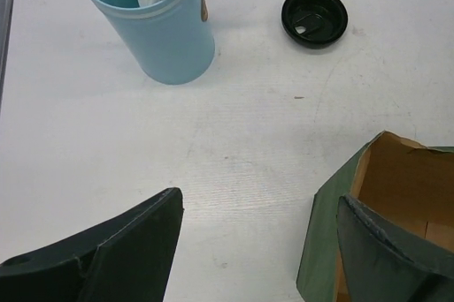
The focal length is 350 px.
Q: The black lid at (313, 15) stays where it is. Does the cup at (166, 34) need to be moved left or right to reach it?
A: right
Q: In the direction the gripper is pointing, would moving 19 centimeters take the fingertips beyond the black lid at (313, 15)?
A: No
